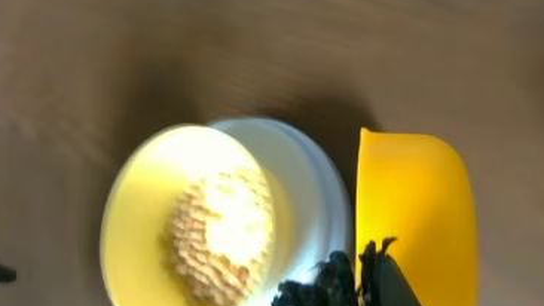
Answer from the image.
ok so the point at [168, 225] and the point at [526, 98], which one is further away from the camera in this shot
point at [168, 225]
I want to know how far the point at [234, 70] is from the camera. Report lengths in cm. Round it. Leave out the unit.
39
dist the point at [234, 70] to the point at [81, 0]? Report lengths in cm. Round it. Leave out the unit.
23
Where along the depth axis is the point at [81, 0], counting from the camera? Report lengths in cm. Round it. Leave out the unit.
53
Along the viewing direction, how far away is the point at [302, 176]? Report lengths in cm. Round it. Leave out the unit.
30
